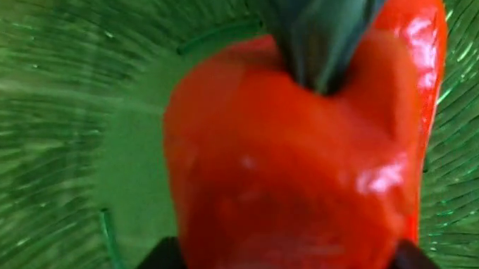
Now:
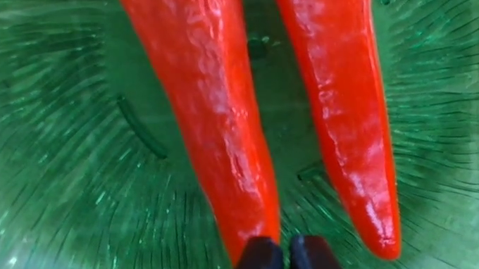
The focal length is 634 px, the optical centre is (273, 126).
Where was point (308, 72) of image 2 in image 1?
hidden
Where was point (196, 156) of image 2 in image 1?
out of view
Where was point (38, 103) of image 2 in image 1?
[4, 196]
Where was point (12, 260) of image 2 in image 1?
out of view
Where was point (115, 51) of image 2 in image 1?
[113, 154]
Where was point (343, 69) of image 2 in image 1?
hidden
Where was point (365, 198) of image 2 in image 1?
out of view
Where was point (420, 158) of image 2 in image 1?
out of view
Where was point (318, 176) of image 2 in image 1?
out of view
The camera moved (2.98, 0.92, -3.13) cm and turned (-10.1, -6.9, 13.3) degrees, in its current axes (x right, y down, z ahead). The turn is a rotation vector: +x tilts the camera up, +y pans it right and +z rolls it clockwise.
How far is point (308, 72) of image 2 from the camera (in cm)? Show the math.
Match in image 1: hidden, so can't triangulate
Depth ≈ 21.0 cm
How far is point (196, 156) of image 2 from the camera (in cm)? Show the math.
Match in image 1: out of view, so can't triangulate
Depth ≈ 20.9 cm
